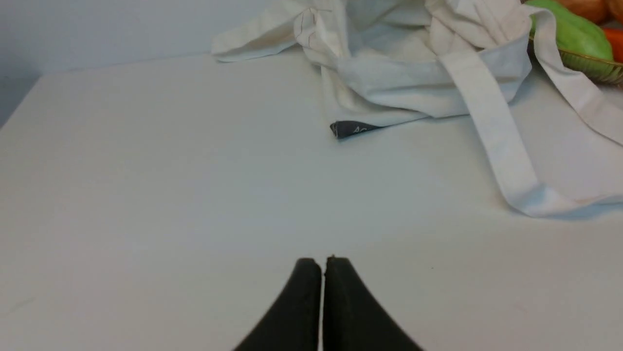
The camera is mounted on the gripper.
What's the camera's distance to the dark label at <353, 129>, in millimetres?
387 mm.
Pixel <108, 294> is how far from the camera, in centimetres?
28.8 cm.
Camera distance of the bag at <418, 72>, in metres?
0.362 m.
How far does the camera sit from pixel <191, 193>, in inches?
14.0 in.
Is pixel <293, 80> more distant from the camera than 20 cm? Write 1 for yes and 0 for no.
1
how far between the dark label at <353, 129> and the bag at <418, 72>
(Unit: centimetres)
7.2 cm.
